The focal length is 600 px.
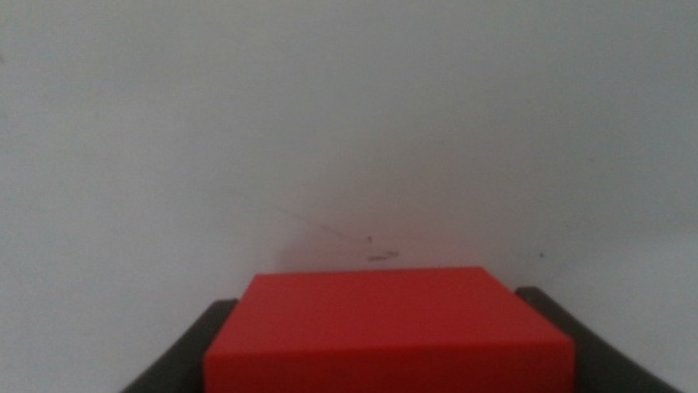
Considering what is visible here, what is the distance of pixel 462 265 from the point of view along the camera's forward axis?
0.440ft

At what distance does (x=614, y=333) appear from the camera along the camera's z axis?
0.134m

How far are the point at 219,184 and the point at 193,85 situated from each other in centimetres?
2.2

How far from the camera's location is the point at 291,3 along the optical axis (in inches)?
5.19

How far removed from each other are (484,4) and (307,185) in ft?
0.182

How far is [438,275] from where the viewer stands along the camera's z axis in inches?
5.09

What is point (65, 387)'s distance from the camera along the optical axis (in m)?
0.138

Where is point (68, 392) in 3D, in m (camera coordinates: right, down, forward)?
(-0.063, 0.044, 0.138)

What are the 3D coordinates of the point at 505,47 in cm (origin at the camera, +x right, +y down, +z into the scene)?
(3.4, -3.3, 13.1)

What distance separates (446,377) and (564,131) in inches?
2.62

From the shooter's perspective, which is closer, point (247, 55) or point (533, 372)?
point (533, 372)

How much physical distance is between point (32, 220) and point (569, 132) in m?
0.120

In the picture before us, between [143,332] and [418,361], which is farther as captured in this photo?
[143,332]

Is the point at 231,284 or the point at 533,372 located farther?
the point at 231,284

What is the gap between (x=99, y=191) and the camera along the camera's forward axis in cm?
13.6

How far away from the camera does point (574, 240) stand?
0.436ft

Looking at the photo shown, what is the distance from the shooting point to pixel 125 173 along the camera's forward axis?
0.443 ft

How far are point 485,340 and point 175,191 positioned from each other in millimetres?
77

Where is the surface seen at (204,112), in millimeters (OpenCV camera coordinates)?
(-32, -19, 134)

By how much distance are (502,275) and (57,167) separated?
0.101 meters

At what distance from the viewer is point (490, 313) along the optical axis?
0.345 ft
